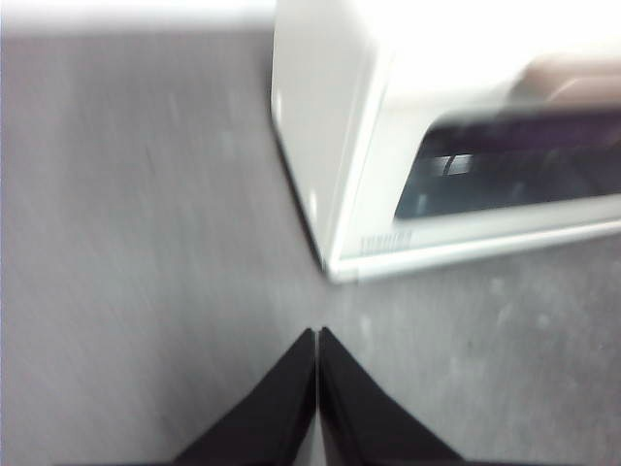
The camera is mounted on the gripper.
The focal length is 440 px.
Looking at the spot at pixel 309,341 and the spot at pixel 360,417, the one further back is the spot at pixel 309,341.
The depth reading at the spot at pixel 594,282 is 0.399 meters.
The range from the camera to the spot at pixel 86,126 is 0.467 meters.
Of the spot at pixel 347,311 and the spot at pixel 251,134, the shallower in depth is the spot at pixel 347,311.
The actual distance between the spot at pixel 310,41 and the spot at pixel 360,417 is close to 0.269 meters.
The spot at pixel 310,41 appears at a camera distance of 0.293 meters.
